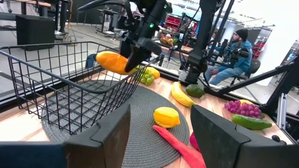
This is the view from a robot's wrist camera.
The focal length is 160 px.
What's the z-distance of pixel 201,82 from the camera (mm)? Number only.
794

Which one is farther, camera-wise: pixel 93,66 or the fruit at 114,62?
pixel 93,66

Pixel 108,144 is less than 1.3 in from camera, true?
No.

